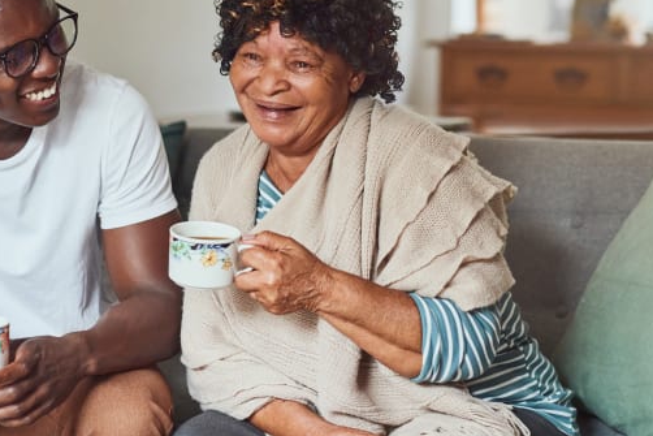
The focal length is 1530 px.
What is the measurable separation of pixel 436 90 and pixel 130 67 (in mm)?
1918

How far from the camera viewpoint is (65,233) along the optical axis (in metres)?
2.16

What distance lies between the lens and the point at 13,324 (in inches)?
84.6

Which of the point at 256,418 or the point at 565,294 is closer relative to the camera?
the point at 256,418

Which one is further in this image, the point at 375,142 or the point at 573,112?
the point at 573,112

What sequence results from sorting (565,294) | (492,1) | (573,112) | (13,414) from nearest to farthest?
(13,414)
(565,294)
(573,112)
(492,1)

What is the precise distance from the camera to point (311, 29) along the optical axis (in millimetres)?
1979

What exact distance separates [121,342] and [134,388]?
0.07m

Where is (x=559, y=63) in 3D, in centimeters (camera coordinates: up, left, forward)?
(53, -80, 529)

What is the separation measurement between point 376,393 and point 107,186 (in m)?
0.50

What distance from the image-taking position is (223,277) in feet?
5.89

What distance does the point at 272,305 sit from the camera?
1.85m

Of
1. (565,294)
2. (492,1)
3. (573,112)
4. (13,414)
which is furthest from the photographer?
(492,1)

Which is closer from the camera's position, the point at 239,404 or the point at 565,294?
the point at 239,404

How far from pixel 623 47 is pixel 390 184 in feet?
11.0

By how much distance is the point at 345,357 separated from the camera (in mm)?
1953

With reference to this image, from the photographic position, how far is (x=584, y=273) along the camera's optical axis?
244cm

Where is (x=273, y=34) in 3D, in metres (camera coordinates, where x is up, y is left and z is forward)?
(0.24, 0.07, 1.99)

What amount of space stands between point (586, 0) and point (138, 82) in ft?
5.79

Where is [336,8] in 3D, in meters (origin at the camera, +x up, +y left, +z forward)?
(0.27, -0.01, 1.98)

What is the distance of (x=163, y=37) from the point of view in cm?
473

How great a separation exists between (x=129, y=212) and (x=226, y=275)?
0.40 metres

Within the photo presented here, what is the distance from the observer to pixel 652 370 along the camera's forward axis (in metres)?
2.14
